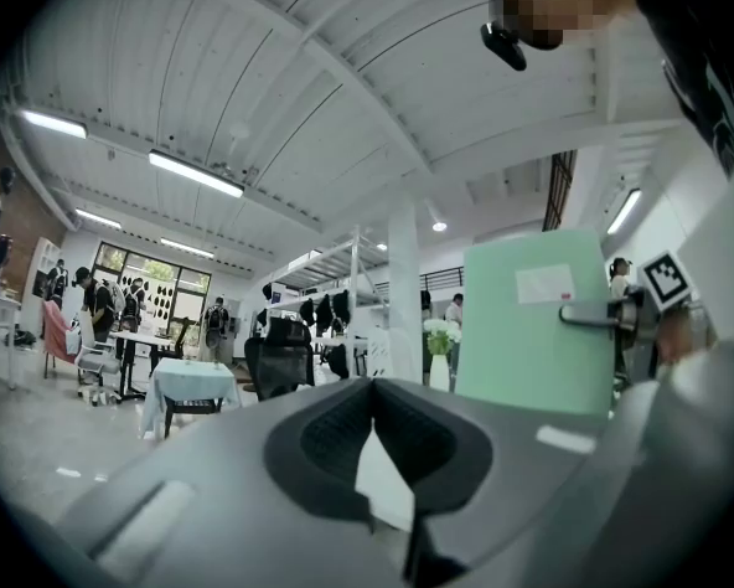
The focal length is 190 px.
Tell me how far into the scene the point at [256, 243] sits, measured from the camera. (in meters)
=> Looks like 3.712 m.
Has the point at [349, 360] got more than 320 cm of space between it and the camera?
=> no
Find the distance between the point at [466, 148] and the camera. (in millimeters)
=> It's 1529 mm away.
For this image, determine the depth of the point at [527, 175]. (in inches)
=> It's roughly 170.9 in from the lens.
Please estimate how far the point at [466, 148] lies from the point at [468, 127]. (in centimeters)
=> That's roughly 26.0 cm.
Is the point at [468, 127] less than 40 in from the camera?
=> no
